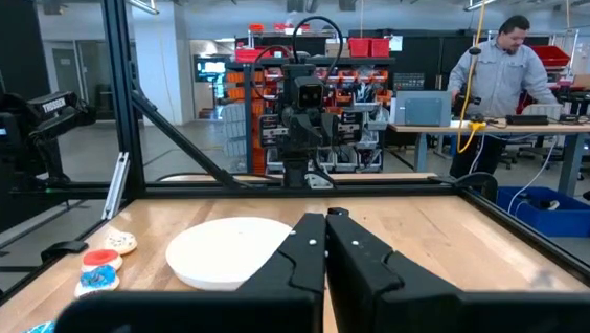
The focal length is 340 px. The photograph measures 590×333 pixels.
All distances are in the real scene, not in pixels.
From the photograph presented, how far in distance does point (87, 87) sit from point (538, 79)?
5296mm

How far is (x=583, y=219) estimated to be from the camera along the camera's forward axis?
2298mm

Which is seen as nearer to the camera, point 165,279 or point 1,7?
point 165,279

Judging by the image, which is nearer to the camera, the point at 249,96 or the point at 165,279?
the point at 165,279

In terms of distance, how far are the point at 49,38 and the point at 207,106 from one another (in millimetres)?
2337

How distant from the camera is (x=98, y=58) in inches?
185.16

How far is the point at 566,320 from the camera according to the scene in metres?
0.036

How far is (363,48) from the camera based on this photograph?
236.0cm

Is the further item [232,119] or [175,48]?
[175,48]

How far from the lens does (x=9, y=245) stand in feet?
7.311

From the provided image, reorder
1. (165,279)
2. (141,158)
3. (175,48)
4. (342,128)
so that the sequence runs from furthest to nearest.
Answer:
(175,48)
(141,158)
(342,128)
(165,279)

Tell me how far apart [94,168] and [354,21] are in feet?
12.540

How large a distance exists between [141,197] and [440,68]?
15.129 feet

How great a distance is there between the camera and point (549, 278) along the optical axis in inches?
17.54

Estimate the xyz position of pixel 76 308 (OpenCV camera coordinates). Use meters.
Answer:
(-0.023, 0.015, 0.035)

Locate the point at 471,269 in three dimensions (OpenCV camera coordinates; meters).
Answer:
(0.242, 0.141, 0.465)

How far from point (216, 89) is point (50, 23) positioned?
241.5cm

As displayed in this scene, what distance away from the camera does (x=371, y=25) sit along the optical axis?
479.8 centimetres

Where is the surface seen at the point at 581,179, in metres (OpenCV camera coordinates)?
(2.778, 0.127, 3.286)

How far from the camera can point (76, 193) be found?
0.740 metres

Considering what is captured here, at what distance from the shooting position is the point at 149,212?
0.678m

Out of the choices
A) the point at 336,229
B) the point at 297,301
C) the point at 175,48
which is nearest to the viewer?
the point at 297,301

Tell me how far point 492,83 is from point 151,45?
436.5cm
